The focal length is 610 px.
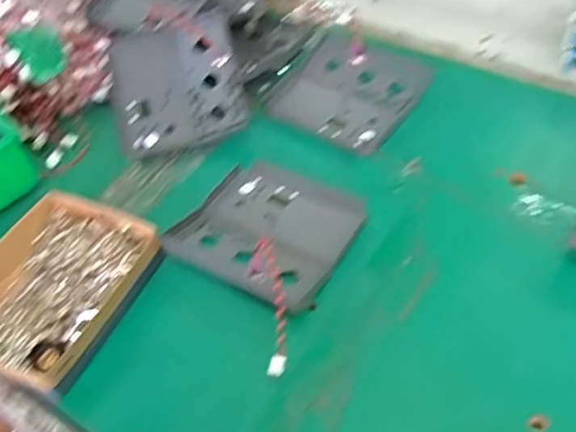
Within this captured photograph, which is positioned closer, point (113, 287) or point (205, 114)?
point (113, 287)

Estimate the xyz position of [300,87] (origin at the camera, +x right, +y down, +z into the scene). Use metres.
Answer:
(0.015, -0.163, 0.772)

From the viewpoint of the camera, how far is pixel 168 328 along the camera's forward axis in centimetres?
56.9

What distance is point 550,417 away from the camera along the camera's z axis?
1.608 ft

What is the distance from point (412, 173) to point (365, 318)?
18.7 cm

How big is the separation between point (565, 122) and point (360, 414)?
17.24 inches

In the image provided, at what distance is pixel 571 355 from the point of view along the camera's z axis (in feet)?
1.724

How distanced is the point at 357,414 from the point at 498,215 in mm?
261

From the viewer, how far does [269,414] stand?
1.660 feet

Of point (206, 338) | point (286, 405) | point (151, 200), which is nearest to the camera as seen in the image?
point (286, 405)

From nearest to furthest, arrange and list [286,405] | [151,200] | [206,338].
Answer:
1. [286,405]
2. [206,338]
3. [151,200]

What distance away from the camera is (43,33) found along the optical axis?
0.745m

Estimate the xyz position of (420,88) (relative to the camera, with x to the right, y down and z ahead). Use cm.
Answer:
(15.8, -15.3, 73.4)

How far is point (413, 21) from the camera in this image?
2.832 ft

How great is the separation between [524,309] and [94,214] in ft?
1.373

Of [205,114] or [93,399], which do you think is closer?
[93,399]

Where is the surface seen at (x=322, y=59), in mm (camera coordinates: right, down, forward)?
(44, -202, 787)

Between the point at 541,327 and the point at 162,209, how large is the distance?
1.289 feet

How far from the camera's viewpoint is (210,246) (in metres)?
0.613

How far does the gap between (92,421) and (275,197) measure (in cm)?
27.8

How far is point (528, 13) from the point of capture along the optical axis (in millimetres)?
828

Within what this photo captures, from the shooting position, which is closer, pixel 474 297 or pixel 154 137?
pixel 474 297

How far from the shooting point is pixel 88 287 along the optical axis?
1.861ft
